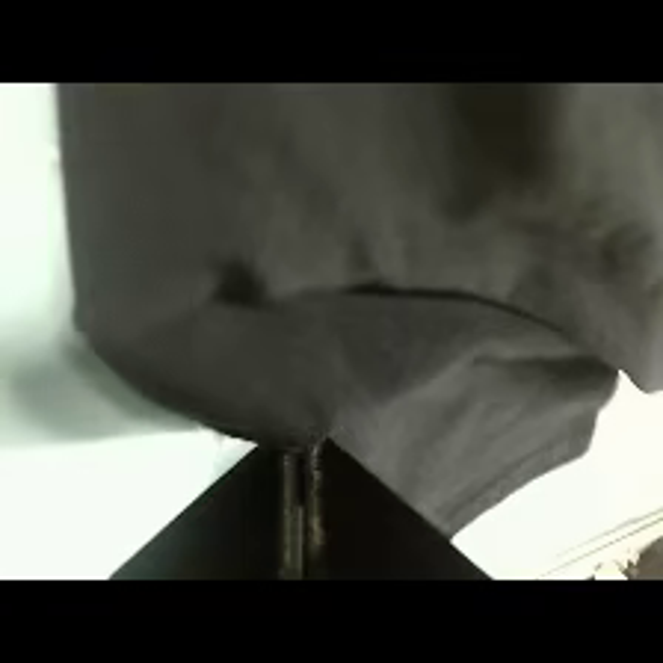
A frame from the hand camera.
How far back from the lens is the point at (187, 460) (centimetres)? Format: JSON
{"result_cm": 16.9}
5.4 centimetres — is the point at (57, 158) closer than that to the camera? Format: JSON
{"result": false}
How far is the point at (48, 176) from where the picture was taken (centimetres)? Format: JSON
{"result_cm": 10.9}
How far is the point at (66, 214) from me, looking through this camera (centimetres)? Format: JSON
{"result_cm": 11.4}
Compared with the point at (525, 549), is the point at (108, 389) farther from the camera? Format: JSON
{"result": false}
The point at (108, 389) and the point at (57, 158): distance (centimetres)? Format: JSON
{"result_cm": 5.0}
